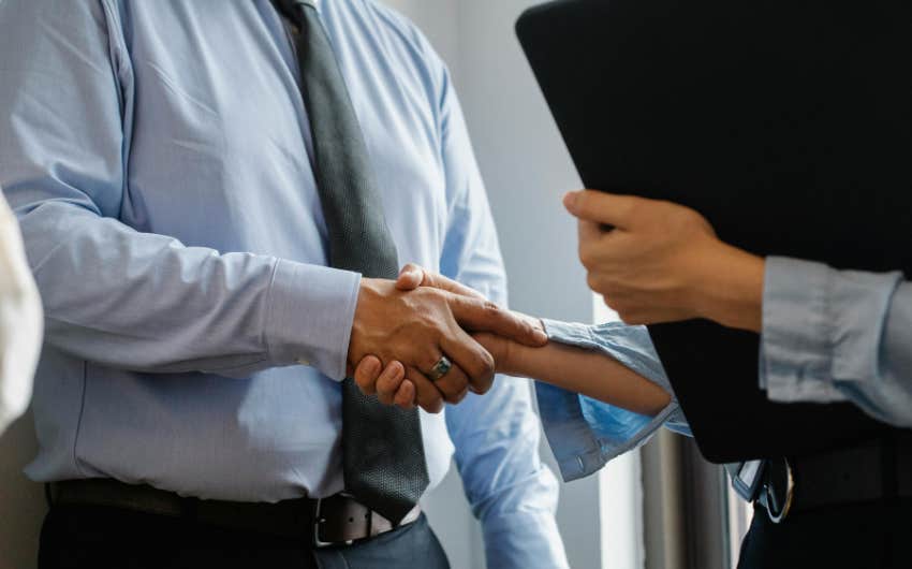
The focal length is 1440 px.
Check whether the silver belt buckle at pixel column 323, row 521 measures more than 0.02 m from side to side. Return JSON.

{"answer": true}

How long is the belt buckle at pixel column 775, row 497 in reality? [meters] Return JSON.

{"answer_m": 0.05}

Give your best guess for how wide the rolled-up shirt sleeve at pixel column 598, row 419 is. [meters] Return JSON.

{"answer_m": 0.15}

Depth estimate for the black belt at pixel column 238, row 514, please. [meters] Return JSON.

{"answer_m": 1.26}

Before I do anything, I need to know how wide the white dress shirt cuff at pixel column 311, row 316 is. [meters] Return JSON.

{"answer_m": 0.09}

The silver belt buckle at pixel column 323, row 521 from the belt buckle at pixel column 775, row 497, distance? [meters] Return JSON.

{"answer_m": 0.42}

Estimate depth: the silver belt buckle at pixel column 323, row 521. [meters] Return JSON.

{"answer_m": 1.29}

